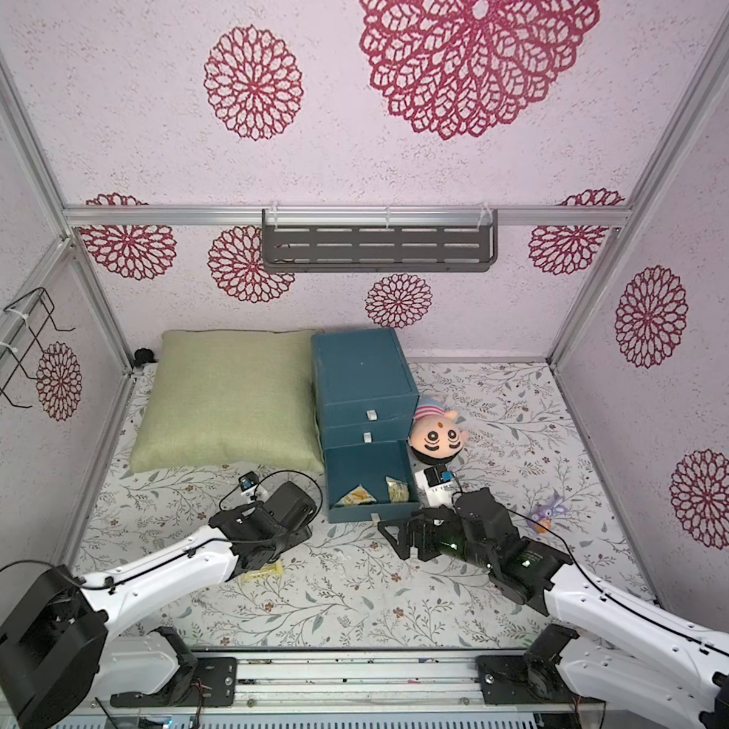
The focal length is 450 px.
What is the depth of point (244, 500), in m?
0.976
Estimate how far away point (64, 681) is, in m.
0.414
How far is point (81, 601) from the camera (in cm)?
45.1
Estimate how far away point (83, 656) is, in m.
0.414
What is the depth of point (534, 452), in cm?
105.8
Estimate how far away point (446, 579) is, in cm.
87.1
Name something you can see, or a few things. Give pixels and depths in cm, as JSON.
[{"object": "green cushion pillow", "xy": [256, 405], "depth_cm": 97.5}, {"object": "teal drawer cabinet", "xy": [366, 386], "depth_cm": 89.2}, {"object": "round-faced plush doll", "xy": [436, 438], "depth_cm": 97.4}]
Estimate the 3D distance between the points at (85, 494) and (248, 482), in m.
0.492
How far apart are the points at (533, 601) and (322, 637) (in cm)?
38.1
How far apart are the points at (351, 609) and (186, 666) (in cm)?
31.0
